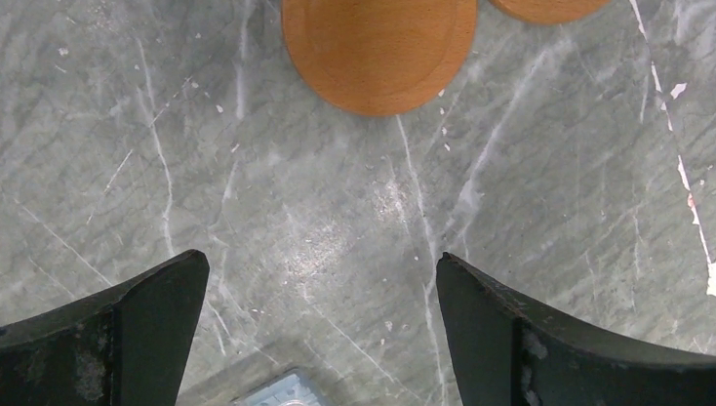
3D dist the spot at pixel (x=603, y=111) to the spot at pixel (x=468, y=68) (cm)	8
closest to lens, the spot at pixel (x=468, y=68) or the spot at pixel (x=308, y=402)	spot at pixel (x=468, y=68)
the spot at pixel (x=603, y=111) z distance from camera (cm)	23
camera-to-spot at pixel (x=442, y=304) distance (cm)	15
the spot at pixel (x=450, y=312) z-depth (cm)	13
